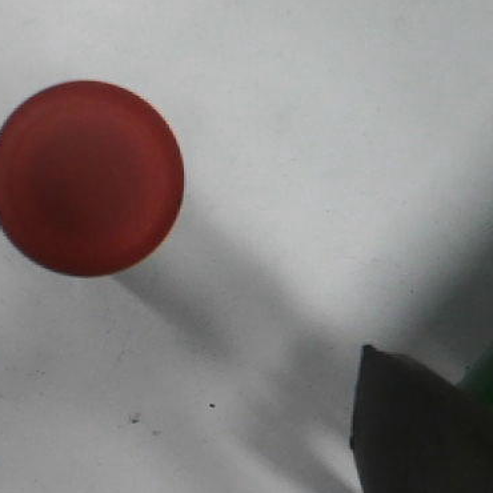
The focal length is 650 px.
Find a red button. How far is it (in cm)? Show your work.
Position in the image: (85, 161)
Edge pixels: (86, 81), (86, 275)
Size in the image = 275 - 81 = 194 px
Physical size ~ 3.8 cm
Depth = focal length * physical size / size in the image = 650 * 3.8 / 194 = 12.7 cm
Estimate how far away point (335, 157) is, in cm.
20.7
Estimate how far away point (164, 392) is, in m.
0.209
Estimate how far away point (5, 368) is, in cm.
20.4
